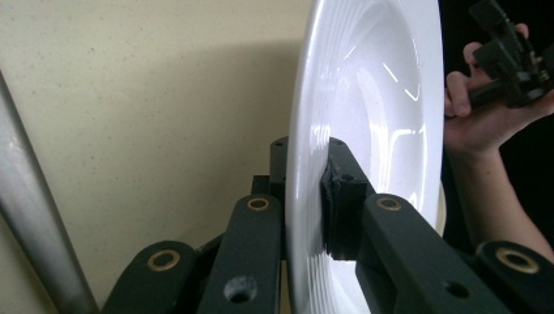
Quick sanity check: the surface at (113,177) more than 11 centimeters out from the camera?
No.
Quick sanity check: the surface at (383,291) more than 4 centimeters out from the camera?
Yes.
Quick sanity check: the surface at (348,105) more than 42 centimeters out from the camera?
No.
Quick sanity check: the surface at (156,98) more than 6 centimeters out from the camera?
Yes.
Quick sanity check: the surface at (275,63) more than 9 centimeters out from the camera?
Yes.
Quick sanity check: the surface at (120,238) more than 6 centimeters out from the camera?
Yes.
